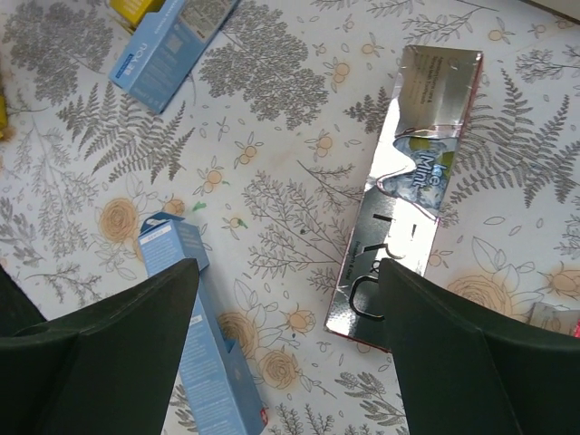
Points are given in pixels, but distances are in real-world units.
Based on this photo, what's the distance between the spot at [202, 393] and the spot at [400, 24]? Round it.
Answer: Around 30 cm
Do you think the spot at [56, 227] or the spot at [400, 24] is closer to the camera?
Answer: The spot at [400, 24]
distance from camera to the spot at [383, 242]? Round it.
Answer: Around 21 cm
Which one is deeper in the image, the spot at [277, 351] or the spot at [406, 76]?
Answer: The spot at [277, 351]
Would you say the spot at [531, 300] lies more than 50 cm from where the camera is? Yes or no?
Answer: No
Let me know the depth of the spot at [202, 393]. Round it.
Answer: Around 23 cm
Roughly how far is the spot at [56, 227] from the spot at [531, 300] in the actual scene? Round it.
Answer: Around 39 cm
